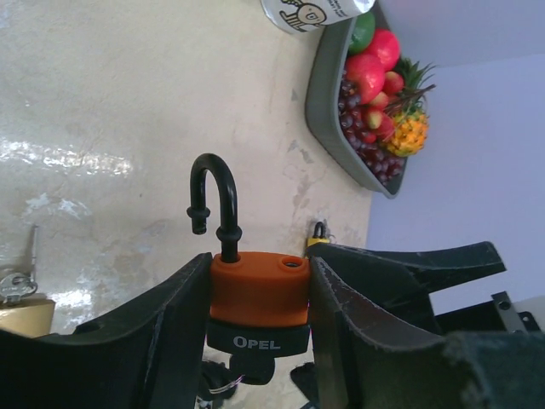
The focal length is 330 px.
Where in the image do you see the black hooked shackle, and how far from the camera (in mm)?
(228, 200), 131 mm

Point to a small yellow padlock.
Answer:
(317, 237)

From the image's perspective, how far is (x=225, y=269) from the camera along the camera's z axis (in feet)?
0.439

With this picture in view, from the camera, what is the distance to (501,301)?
19.8 centimetres

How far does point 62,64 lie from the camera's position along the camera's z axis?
0.244m

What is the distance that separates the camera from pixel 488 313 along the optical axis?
0.204 meters

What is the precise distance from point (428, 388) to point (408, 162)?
0.763 m

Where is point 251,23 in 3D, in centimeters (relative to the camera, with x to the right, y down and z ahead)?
(-3.1, -21.9, 39.2)

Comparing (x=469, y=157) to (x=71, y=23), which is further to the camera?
(x=469, y=157)

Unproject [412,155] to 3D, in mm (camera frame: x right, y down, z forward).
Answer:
(300, -115, 736)

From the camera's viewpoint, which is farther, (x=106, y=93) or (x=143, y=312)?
(x=106, y=93)

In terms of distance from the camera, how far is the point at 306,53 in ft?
1.597

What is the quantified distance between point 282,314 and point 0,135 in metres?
0.226

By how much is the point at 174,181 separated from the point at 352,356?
0.299 meters

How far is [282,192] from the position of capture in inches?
18.85

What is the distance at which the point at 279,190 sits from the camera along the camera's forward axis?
47.3 cm

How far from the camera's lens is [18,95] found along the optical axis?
0.225m

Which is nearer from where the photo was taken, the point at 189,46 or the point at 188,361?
the point at 188,361

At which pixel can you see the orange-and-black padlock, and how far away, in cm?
(258, 294), 13.1 cm

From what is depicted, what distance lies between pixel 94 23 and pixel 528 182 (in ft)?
2.327
